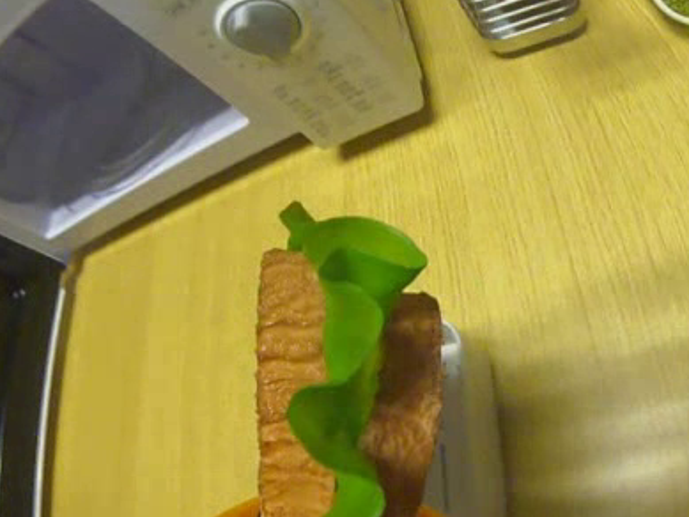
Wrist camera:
### Is it the sandwich near <346, 420> or point <243, 370> that's farther from the camera?
point <243, 370>

### what is distance of point <544, 98> to the camera
[cm] Just the number.
31.0

### Depth to point <32, 128>, please. [cm] Just the number.
38.6

### If you stretched a string from point <243, 370> straight to the sandwich near <346, 420>, how long would it be in cm? Just the number.
26.9

### From where the camera is, is point <225, 163> the more distant one compared to point <68, 87>?
yes

